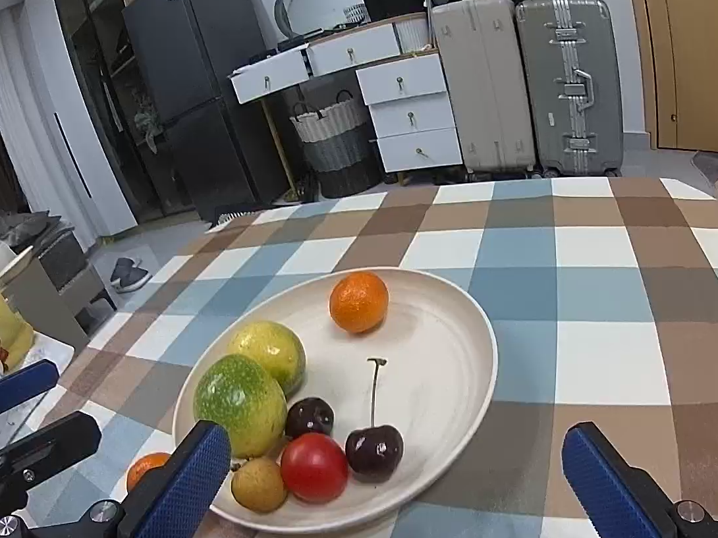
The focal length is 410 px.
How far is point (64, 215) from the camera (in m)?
2.506
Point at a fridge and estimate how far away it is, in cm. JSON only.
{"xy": [192, 26], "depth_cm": 139.3}
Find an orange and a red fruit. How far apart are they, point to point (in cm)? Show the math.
Orange: at (361, 294), depth: about 25.4 cm
Red fruit: at (313, 463), depth: about 16.8 cm
Difference in the image plane: about 8.0 cm
Depth difference = 25.4 - 16.8 = 8.6 cm
Straight-line distance = sqrt(difference in the image plane^2 + depth difference^2) = sqrt(8.0^2 + 8.6^2) = 11.7 cm
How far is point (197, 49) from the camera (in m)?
1.474
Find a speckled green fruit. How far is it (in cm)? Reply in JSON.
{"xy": [236, 394], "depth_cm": 17.4}
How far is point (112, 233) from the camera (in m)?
2.762
